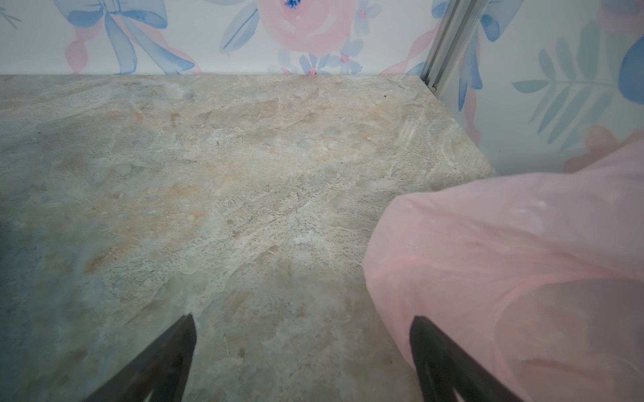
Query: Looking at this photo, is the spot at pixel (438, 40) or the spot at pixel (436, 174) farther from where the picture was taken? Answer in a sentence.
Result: Of the spot at pixel (438, 40) and the spot at pixel (436, 174), the more distant from the viewpoint is the spot at pixel (438, 40).
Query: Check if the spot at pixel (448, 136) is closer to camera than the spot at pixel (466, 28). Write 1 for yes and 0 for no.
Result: 1
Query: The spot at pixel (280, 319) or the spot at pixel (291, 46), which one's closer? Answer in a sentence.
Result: Of the two, the spot at pixel (291, 46) and the spot at pixel (280, 319), the one nearest the camera is the spot at pixel (280, 319).
